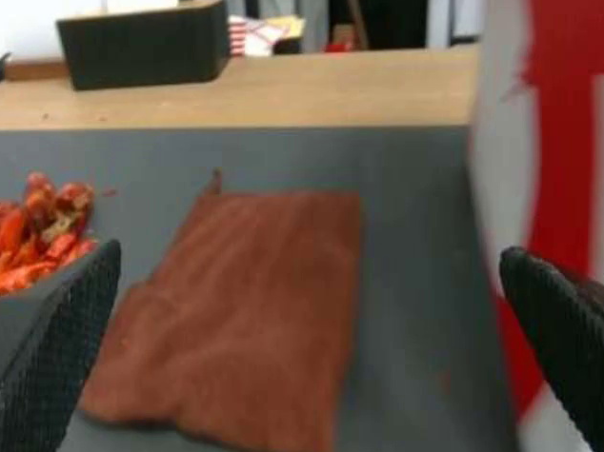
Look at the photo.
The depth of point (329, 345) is 0.240 m.
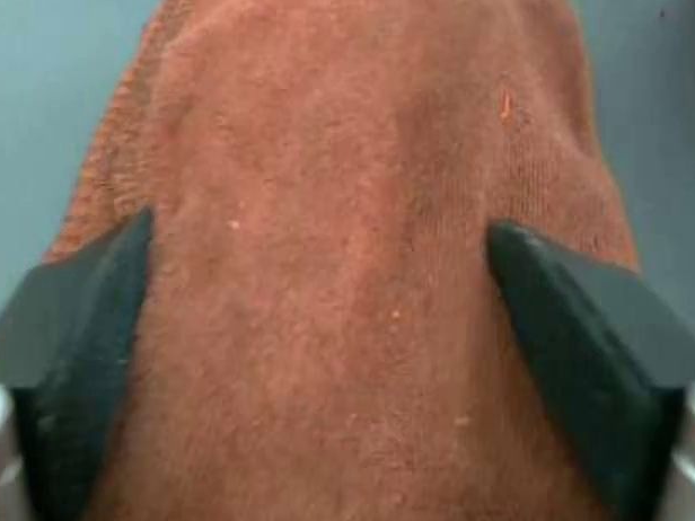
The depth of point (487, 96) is 0.150 m.
